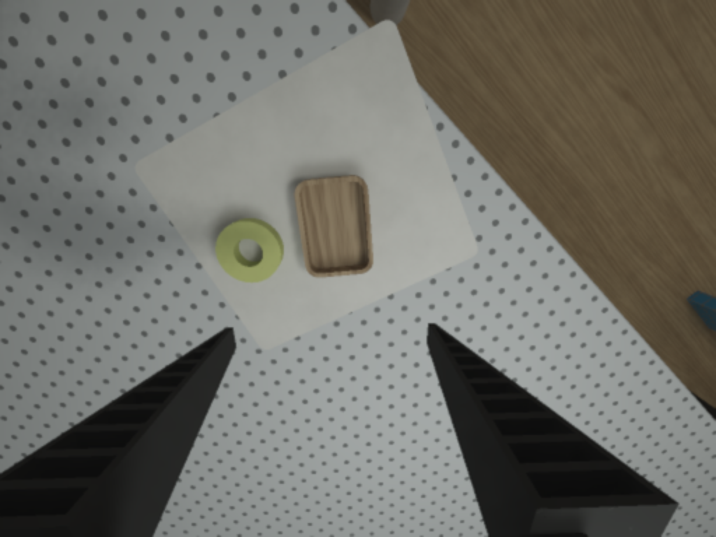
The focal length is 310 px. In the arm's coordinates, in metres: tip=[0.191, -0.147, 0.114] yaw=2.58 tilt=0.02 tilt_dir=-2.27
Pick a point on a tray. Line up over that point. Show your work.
Tray: at (334, 225)
Where the gripper would land: (340, 234)
Gap right in the picture ≈ -0.006 m
Gap up in the picture ≈ 0.010 m
Picture right, in the arm's axes = (cos(yaw), sin(yaw)) = (cos(2.58), sin(2.58)) = (-0.846, 0.533)
Picture up, in the arm's axes = (-sin(yaw), cos(yaw)) = (-0.533, -0.846)
Move = gap right × picture right + gap up × picture up = -0.006 × (-0.846, 0.533) + 0.010 × (-0.533, -0.846) = (0.000, -0.012) m
New position = tip + move = (0.191, -0.147) + (0.000, -0.012) = (0.191, -0.159) m
Length of the move = √(0.000² + (-0.012)²) = 0.012 m
Lined up already (within 0.02 m)? 0.012 < 0.02, so yes
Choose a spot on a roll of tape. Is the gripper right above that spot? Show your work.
Roll of tape: at (238, 260)
Where the gripper would land: (340, 234)
Gap right in the picture ≈ -0.114 m
Gap up in the picture ≈ -0.024 m
Picture right, in the arm's axes = (cos(yaw), sin(yaw)) = (cos(2.58), sin(2.58)) = (-0.846, 0.533)
Picture up, in the arm's axes = (-sin(yaw), cos(yaw)) = (-0.533, -0.846)
Move = gap right × picture right + gap up × picture up = -0.114 × (-0.846, 0.533) + (-0.024) × (-0.533, -0.846) = (0.109, -0.040) m
New position = tip + move = (0.191, -0.147) + (0.109, -0.040) = (0.300, -0.187) m
Length of the move = √(0.109² + (-0.040)²) = 0.116 m
Lined up (within 0.02 m)? 0.116 ≥ 0.02, so no
